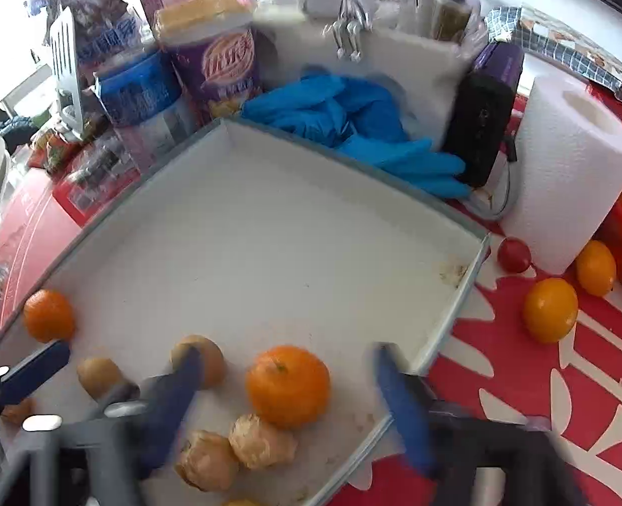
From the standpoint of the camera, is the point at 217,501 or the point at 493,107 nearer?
the point at 217,501

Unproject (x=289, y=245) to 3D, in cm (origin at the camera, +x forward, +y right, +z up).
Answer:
(18.6, -1.3, 0.4)

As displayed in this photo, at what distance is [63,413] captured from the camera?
0.422 ft

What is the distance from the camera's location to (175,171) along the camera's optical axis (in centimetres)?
21.0

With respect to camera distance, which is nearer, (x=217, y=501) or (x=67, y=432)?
(x=67, y=432)

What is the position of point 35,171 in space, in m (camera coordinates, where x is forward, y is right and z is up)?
(0.323, -0.420, 0.135)

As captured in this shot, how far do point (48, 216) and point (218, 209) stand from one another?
0.224 m

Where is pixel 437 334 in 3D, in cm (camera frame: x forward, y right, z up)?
(11.6, 5.2, -3.3)

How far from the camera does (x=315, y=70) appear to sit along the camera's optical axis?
206 mm

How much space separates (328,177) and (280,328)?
9.9cm

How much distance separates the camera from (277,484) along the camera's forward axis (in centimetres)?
11.2

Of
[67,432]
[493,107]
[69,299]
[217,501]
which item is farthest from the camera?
[69,299]

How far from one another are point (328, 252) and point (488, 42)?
9.12 inches

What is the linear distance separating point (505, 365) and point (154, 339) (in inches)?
7.79

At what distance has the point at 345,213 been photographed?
0.643 ft

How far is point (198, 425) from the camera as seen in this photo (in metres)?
0.129

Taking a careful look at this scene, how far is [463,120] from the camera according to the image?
17.3 cm

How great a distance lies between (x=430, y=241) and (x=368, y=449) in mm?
117

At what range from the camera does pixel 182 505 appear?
4.10 inches

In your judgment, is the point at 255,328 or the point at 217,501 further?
the point at 255,328

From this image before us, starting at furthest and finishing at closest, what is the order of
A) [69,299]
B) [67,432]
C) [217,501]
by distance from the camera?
1. [69,299]
2. [217,501]
3. [67,432]

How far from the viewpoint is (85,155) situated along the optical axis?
0.823 ft

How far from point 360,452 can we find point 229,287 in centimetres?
11.5
